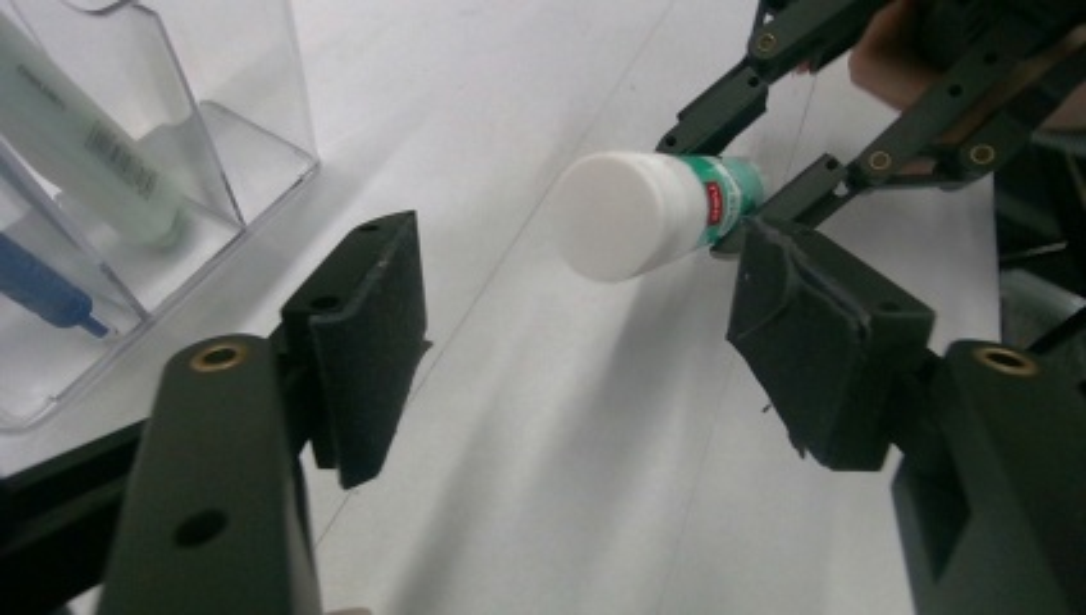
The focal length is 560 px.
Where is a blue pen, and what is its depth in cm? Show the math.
Pixel: (34, 288)
Edges: (35, 312), (60, 276)
Apparent size = sqrt((60 - 35)^2 + (312 - 276)^2) = 44 px
Physical size: about 1.1 cm
Depth = focal length * physical size / apparent size = 560 * 1.1 / 44 = 14.0 cm
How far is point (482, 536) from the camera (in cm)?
15.6
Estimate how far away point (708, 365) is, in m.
0.200
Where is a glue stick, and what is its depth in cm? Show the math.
Pixel: (646, 206)
Edges: (656, 155), (656, 265)
Apparent size = 265 - 155 = 110 px
Physical size: about 2.4 cm
Depth = focal length * physical size / apparent size = 560 * 2.4 / 110 = 12.2 cm
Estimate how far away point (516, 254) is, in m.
0.209
